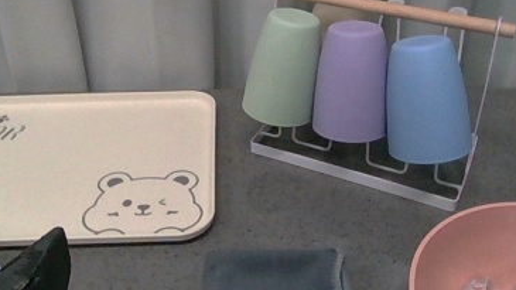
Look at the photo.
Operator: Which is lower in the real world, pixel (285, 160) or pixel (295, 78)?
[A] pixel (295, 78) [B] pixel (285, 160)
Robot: [B]
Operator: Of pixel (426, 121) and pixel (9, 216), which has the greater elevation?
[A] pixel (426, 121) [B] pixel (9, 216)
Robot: [A]
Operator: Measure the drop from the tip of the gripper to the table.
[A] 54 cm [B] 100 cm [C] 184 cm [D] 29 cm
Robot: [D]
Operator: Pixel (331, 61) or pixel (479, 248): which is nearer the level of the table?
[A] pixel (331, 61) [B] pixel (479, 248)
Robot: [B]
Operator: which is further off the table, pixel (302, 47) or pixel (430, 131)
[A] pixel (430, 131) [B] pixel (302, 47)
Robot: [B]
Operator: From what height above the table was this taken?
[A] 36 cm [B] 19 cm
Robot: [A]
